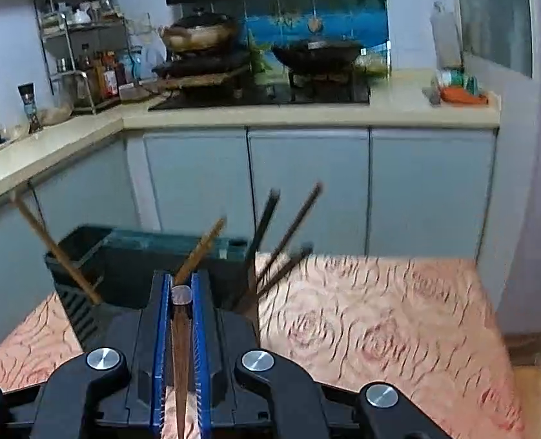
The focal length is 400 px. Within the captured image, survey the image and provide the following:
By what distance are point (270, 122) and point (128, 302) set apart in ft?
2.731

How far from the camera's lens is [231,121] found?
3.803 ft

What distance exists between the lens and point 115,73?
148.4cm

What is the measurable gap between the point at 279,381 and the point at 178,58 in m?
1.444

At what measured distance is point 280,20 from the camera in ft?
4.854

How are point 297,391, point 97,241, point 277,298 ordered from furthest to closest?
point 277,298, point 97,241, point 297,391

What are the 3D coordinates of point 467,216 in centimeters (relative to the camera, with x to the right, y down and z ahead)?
(61.0, 0.4, 111.6)

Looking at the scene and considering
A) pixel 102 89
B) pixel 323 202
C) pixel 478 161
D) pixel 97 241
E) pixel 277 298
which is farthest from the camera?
pixel 102 89

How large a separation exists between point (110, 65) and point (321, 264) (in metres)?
1.342

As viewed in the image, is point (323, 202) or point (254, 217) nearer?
point (323, 202)

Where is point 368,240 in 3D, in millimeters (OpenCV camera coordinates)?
(312, 67, 1235)

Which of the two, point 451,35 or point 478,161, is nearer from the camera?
point 478,161

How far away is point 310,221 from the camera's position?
1255 millimetres

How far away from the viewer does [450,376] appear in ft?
1.292

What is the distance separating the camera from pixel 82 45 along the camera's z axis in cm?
136.0

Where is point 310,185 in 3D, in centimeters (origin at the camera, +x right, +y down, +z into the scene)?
(12.3, -9.9, 119.6)

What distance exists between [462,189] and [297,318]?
0.809 metres

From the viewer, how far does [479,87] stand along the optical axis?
43.64 inches

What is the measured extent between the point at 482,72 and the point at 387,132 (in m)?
0.429

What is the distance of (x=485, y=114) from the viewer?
38.00 inches

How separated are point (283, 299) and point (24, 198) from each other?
726mm

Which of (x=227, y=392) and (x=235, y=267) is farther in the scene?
(x=235, y=267)

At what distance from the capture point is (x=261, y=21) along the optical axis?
1499 mm
